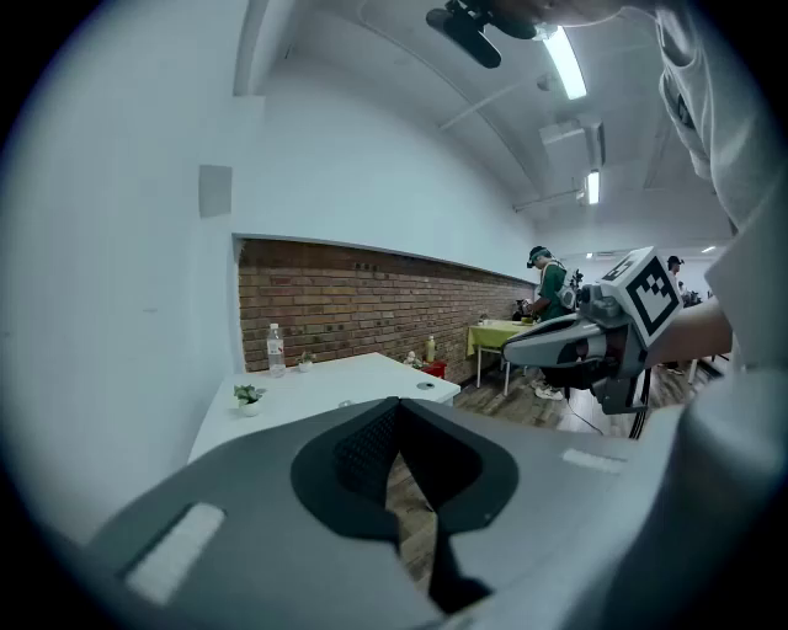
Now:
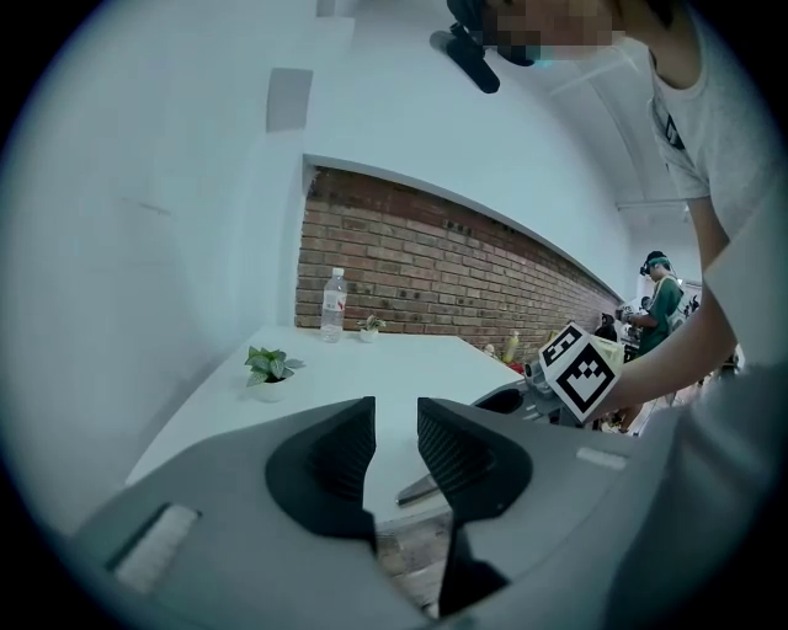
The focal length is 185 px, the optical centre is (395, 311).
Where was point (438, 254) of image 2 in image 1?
[352, 290]
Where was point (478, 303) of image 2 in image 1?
[393, 321]
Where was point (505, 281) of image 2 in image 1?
[413, 298]
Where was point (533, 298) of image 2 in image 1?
[443, 305]
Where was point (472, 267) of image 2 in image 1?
[382, 295]
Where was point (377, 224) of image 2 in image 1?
[298, 277]
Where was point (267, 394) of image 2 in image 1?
[249, 411]
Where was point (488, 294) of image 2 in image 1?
[400, 312]
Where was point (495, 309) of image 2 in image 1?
[410, 322]
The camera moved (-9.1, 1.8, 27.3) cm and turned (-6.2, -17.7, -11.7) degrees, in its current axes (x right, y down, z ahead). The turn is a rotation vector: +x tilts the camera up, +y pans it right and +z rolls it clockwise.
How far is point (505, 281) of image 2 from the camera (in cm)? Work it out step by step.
Same point in image 1: (413, 298)
Lens distortion: too large to triangulate
Depth by eye ~ 112.4 cm
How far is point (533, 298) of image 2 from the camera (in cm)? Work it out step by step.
Same point in image 1: (443, 305)
Lens distortion: too large to triangulate
Depth by eye ~ 126.3 cm
